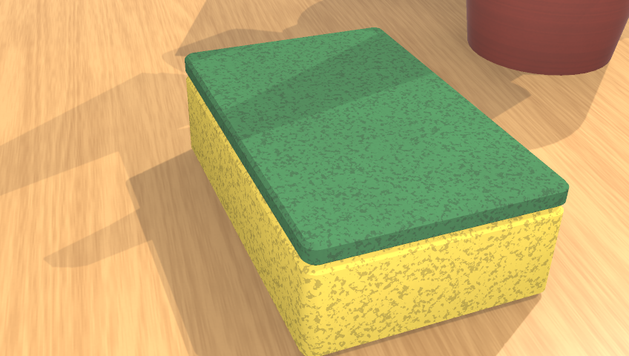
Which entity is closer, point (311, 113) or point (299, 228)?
point (299, 228)

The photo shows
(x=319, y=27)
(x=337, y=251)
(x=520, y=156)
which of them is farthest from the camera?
(x=319, y=27)

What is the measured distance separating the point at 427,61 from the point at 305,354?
17.9cm

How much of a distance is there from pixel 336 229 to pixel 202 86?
0.08 m

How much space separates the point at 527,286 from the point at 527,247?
14 millimetres

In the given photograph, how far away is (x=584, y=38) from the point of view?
1.021ft

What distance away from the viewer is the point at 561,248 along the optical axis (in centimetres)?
22.5

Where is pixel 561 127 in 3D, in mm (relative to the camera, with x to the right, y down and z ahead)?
(90, -18, 285)

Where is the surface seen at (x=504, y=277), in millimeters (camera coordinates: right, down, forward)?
(48, 25, 196)

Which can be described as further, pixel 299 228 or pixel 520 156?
pixel 520 156

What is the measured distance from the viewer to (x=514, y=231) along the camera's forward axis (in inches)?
7.41

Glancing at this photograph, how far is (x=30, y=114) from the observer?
0.28 metres

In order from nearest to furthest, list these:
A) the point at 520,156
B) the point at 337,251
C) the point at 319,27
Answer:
the point at 337,251 → the point at 520,156 → the point at 319,27

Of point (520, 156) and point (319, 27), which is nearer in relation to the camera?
point (520, 156)

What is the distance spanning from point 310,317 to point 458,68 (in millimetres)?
178

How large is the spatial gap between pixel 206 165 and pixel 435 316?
0.300 ft

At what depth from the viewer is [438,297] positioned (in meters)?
0.19

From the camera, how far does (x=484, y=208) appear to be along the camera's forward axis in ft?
0.59

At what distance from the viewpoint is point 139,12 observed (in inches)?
14.63

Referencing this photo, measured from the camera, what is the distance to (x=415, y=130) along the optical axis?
8.25 inches

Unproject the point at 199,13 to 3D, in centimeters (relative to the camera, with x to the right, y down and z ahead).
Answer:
(-5.5, -7.8, 37.2)

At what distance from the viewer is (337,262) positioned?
0.17 meters

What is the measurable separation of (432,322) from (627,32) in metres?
0.23
